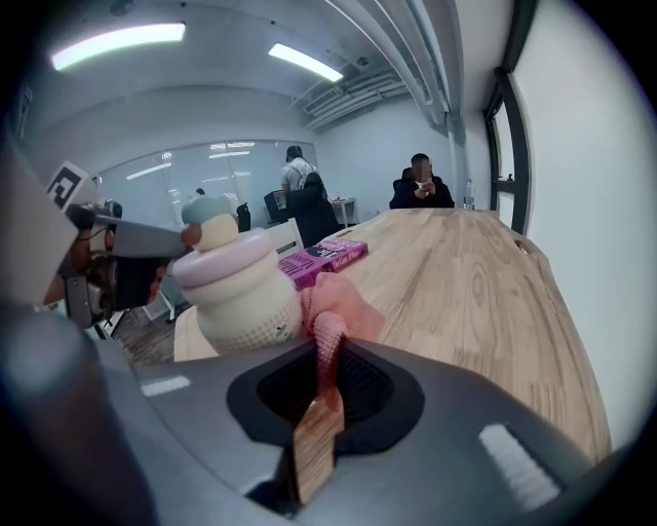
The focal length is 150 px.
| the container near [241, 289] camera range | 7.1 centimetres |
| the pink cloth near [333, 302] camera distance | 11.9 centimetres |
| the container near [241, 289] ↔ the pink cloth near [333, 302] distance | 6.9 centimetres |
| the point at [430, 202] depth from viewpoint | 112.9 centimetres |
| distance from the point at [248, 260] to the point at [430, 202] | 146.4 centimetres |
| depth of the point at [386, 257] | 40.0 centimetres |
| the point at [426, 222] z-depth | 64.7 centimetres |
